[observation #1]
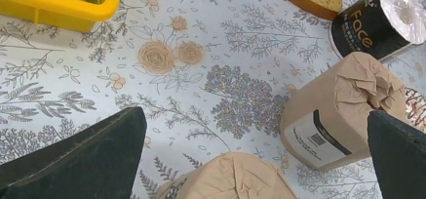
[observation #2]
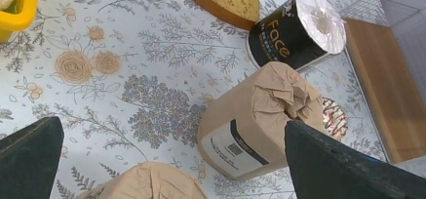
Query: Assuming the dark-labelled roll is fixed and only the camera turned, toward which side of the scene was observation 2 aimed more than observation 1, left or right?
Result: Right
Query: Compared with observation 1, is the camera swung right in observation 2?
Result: Yes
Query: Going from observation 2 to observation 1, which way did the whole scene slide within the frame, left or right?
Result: Right
